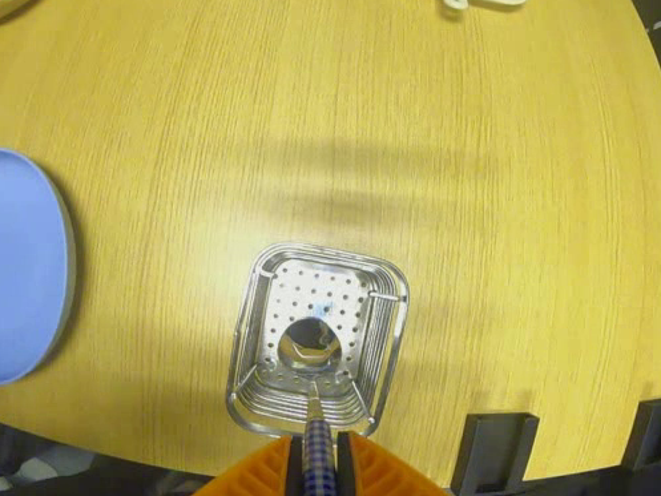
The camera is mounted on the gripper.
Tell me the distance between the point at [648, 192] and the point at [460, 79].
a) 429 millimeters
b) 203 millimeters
b) 203 millimeters
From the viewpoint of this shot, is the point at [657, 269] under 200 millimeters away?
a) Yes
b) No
b) No
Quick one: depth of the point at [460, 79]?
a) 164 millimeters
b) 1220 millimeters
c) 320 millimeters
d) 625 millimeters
c) 320 millimeters
